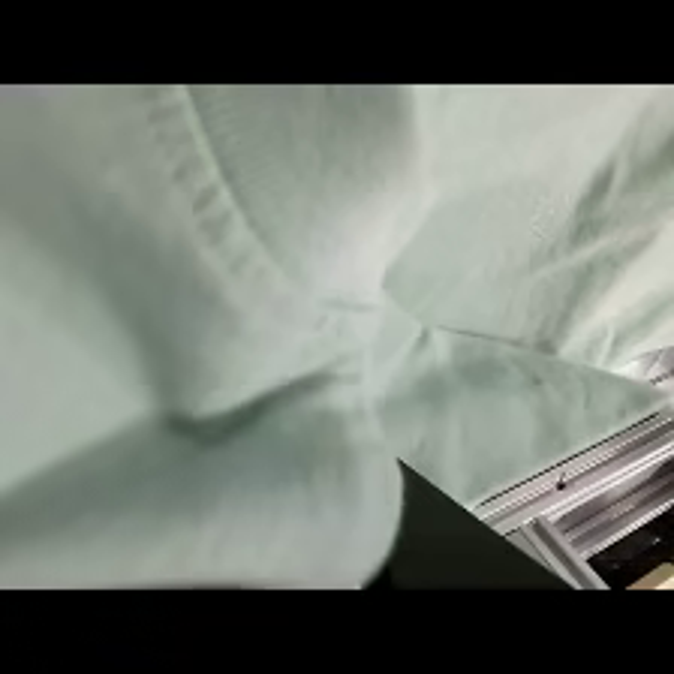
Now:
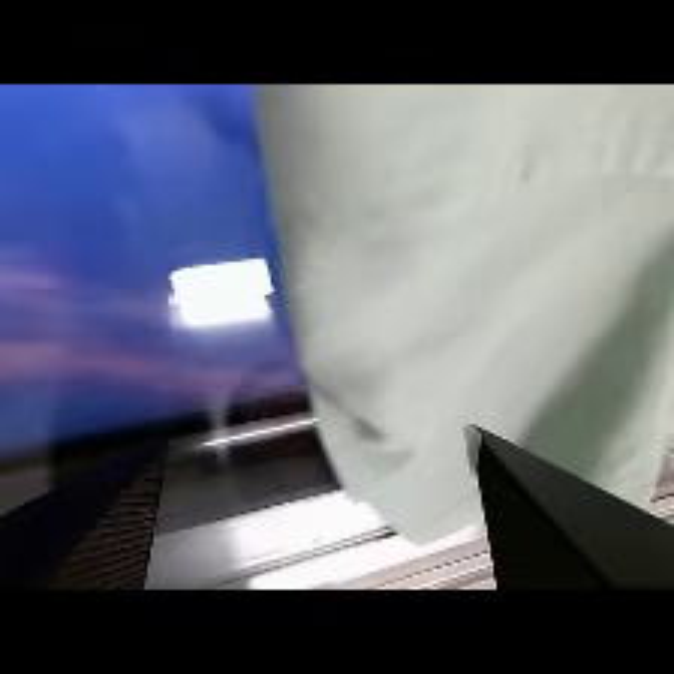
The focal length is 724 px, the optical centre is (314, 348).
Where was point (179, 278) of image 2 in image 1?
out of view
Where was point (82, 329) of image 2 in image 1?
out of view
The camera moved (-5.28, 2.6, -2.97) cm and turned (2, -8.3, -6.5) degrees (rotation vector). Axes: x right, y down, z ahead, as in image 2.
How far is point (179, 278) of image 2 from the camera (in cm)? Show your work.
Same point in image 1: out of view, so can't triangulate
Estimated depth ≈ 20.7 cm
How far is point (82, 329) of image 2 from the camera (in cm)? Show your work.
Same point in image 1: out of view, so can't triangulate
Estimated depth ≈ 21.0 cm
